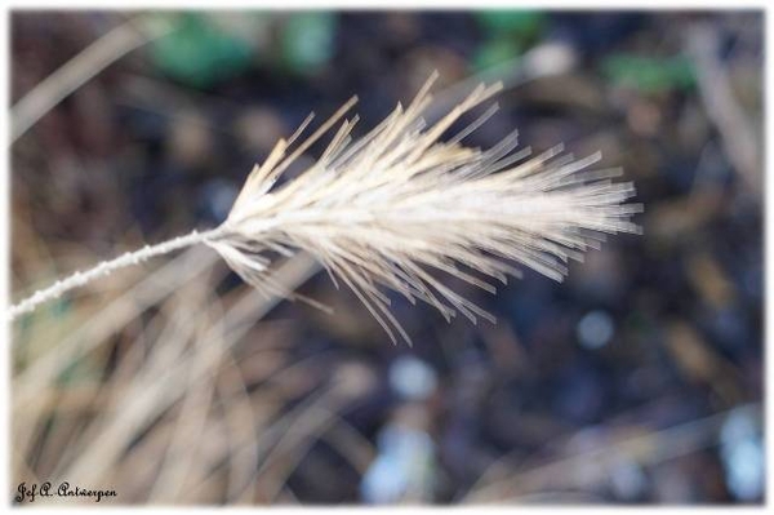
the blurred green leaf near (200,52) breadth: 27 mm
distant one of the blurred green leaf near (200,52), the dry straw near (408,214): the blurred green leaf
